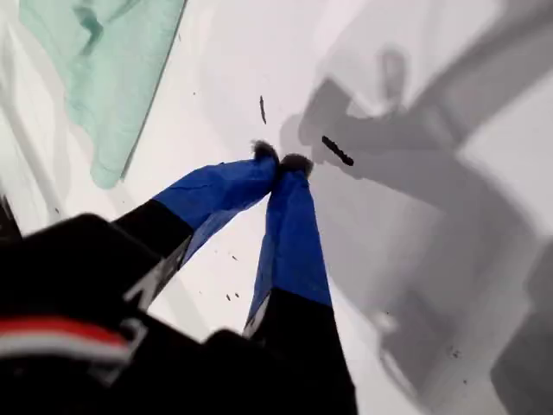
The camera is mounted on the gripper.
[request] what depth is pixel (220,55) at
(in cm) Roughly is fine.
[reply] about 19 centimetres
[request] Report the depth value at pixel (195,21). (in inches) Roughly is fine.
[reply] about 8 inches
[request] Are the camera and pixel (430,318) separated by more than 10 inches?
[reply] nope
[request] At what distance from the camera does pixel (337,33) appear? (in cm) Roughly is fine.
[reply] about 15 centimetres
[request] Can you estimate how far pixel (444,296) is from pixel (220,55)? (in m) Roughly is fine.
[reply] about 0.14 metres
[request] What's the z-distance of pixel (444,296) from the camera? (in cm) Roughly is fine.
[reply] about 14 centimetres
